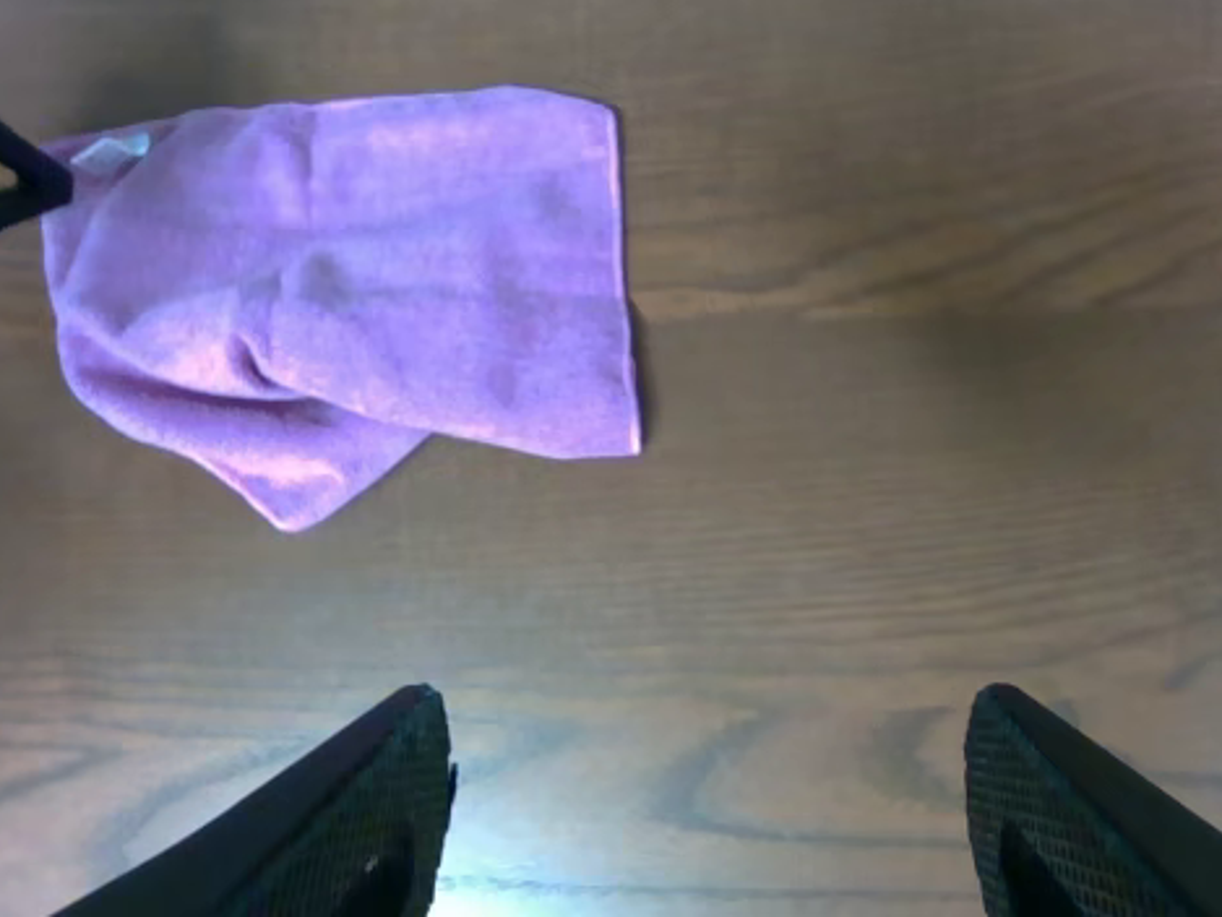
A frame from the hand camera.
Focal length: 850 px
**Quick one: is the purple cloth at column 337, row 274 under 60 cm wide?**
Yes.

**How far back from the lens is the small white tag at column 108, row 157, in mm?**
396 mm.

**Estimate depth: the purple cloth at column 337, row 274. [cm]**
36.2 cm.

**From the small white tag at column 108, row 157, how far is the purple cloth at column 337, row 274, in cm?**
14.4 cm.

